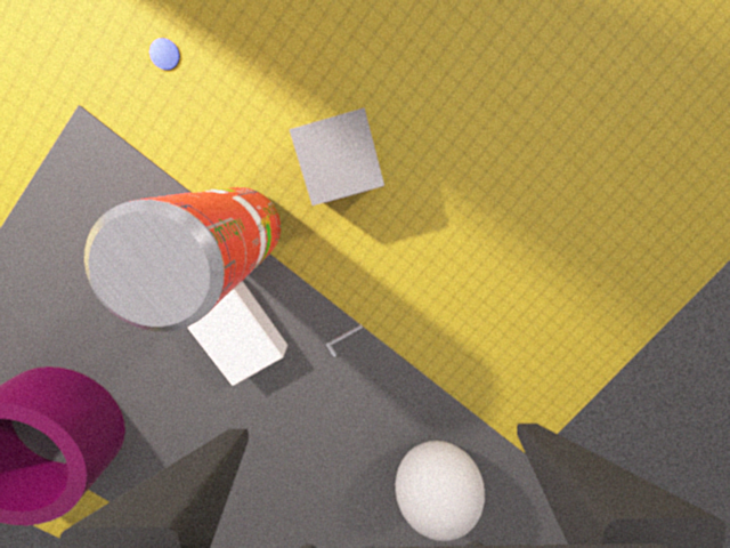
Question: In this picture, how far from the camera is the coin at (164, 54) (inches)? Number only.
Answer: 9.8

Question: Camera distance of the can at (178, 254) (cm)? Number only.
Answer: 14.7

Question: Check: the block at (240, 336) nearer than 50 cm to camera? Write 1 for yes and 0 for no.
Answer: 1

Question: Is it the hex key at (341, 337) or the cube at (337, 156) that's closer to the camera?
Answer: cube

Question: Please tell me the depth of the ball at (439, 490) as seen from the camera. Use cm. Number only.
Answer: 27.0

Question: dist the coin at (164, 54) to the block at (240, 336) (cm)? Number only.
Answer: 19.0

